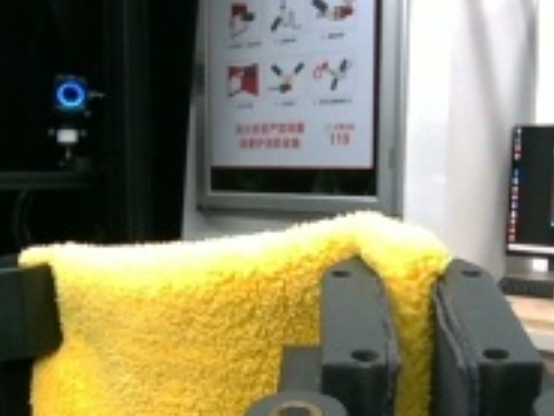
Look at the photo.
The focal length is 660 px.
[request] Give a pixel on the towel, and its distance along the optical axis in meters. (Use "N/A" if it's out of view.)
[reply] [173, 372], 0.16 m
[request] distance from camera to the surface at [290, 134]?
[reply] Estimated at 1.69 m.
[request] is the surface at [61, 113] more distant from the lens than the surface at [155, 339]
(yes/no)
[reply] Yes
